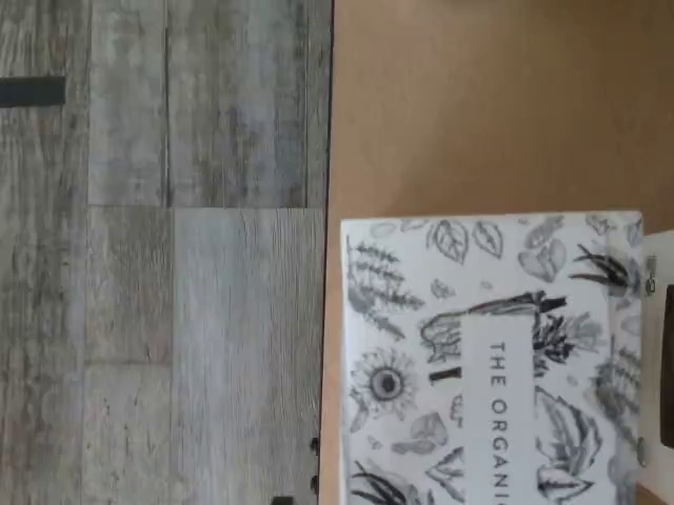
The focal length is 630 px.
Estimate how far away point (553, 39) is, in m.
0.317
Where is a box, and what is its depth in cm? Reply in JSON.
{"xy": [492, 326], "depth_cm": 13.2}
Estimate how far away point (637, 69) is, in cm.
31.6
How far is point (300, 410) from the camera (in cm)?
39.2
